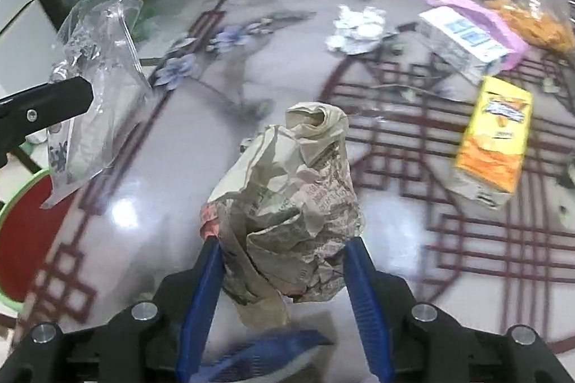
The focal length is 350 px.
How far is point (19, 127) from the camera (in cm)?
10.2
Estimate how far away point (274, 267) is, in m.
0.121
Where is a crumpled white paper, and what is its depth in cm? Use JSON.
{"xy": [359, 27], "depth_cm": 37.0}
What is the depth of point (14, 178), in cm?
142.1
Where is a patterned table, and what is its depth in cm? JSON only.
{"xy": [508, 289], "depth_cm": 22.7}
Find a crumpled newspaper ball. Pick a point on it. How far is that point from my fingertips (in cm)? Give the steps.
Where the fingertips would meet: at (286, 257), depth ≈ 12.9 cm
Crumpled newspaper ball: at (294, 210), depth ≈ 11.8 cm
Forward = object depth - fingertip depth = 11.8 - 12.9 = -1.1 cm
Right of the fingertips ≈ 0.3 cm
Down from the fingertips ≈ -2.0 cm
Total distance = √(forward² + right² + down²) = √((-1.1)² + 0.3² + (-2.0)²) = 2.3 cm
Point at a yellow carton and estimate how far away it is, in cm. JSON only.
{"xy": [497, 137], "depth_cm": 26.6}
